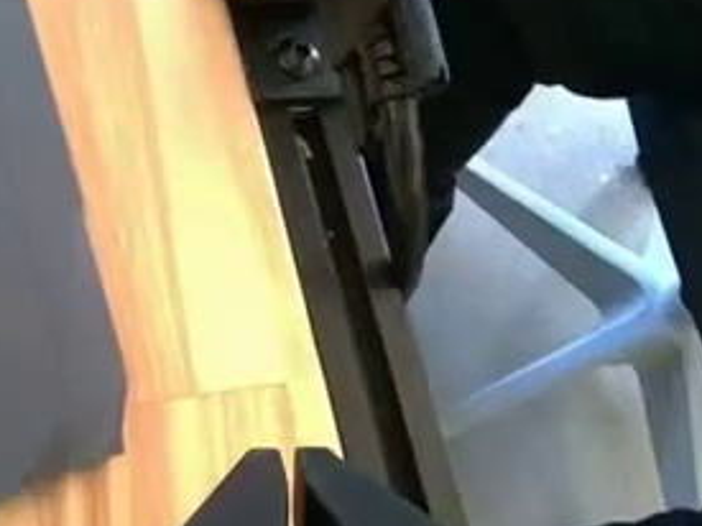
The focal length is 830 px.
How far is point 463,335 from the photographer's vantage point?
975mm

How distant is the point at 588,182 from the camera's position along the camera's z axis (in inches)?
43.21

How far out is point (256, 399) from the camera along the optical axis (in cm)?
14.1

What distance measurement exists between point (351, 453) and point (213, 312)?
3.4cm

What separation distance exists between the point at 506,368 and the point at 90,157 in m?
0.868

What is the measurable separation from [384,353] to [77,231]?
0.060 meters

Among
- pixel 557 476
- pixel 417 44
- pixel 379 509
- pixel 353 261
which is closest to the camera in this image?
pixel 379 509

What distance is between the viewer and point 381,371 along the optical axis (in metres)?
0.156

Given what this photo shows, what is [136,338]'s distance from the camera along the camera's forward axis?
0.450 ft

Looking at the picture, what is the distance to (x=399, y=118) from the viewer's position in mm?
144

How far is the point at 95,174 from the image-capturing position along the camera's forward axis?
5.79 inches

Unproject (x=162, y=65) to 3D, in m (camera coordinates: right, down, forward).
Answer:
(-0.037, -0.039, 0.163)

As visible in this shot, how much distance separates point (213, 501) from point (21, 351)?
0.060 metres

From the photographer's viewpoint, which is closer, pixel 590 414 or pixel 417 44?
pixel 417 44

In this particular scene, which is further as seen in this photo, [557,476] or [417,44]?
[557,476]

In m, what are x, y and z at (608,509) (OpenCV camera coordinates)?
(0.277, 0.272, 0.949)

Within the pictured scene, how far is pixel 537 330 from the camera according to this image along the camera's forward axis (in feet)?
3.327

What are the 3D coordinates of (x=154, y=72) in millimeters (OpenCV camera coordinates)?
(-39, -37, 161)

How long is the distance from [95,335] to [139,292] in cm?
1.1

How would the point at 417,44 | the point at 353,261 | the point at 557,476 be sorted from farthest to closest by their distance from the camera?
the point at 557,476, the point at 353,261, the point at 417,44

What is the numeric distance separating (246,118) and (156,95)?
18mm

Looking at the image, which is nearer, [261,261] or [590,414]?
[261,261]

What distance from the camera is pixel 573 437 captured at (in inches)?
38.08
